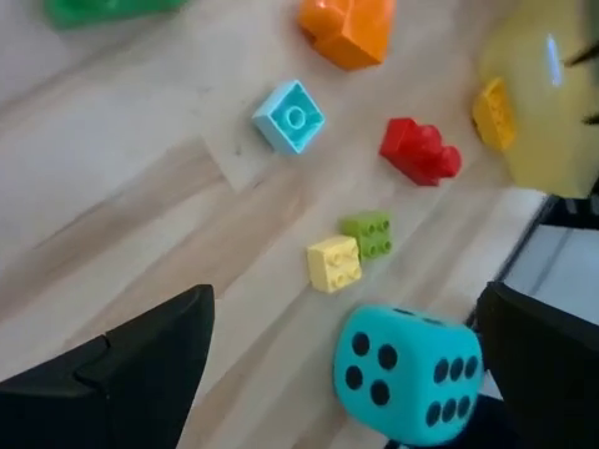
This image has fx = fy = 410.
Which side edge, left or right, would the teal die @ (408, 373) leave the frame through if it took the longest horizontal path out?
left
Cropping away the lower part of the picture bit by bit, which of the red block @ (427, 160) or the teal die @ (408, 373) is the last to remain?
the red block
